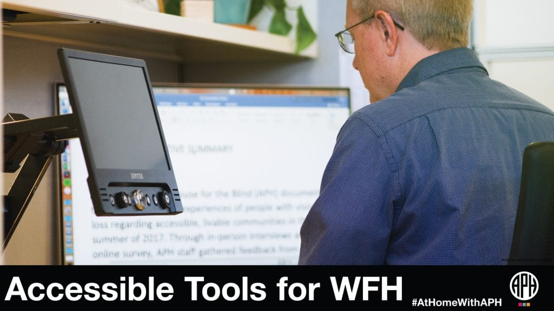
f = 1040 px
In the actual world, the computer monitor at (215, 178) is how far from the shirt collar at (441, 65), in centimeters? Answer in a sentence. A string stretched from the computer monitor at (215, 178) to the shirt collar at (441, 65) would measure 54.4 centimeters.
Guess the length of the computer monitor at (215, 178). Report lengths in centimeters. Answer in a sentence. A ruler laid along the computer monitor at (215, 178) would read about 58.5 centimeters.
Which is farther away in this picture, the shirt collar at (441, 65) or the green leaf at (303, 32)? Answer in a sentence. Comparing the green leaf at (303, 32) and the shirt collar at (441, 65), the more distant object is the green leaf.
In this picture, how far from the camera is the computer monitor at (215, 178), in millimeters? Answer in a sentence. The computer monitor at (215, 178) has a depth from the camera of 1927 millimeters.
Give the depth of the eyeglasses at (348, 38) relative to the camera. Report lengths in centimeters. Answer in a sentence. The depth of the eyeglasses at (348, 38) is 202.6 centimeters.
